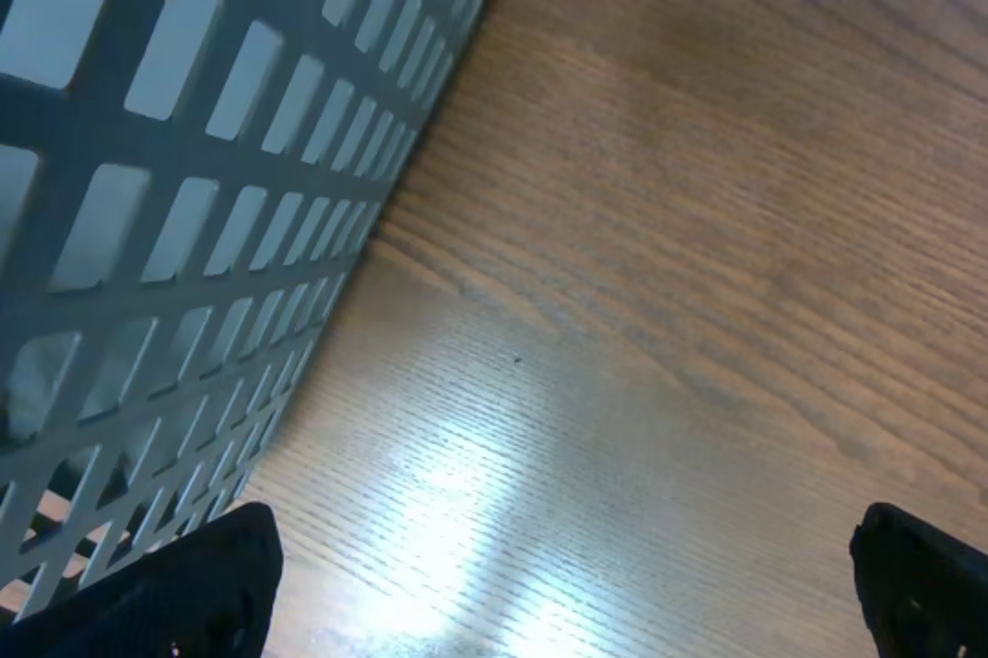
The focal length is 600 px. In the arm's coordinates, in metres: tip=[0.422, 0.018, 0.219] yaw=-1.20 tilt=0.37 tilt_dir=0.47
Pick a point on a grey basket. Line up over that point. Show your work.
Grey basket: pixel (172, 238)
Spot straight below the gripper: (575, 355)
Offset right in the picture ≈ -0.089 m
Offset up in the picture ≈ 0.051 m
Picture right, in the arm's axes = (cos(yaw), sin(yaw)) = (cos(-1.20), sin(-1.20)) = (0.362, -0.932)
Picture up, in the arm's axes = (-sin(yaw), cos(yaw)) = (0.932, 0.362)
Move = offset right * picture right + offset up * picture up = -0.089 * (0.362, -0.932) + 0.051 * (0.932, 0.362) = (0.015, 0.101) m
Goal = tip + move = (0.422, 0.018) + (0.015, 0.101) = (0.437, 0.119) m
Length of the move = sqrt(0.015^2 + 0.101^2) = 0.102 m
Lined up to begin with (within 0.02 m)? 0.102 >= 0.02, so no
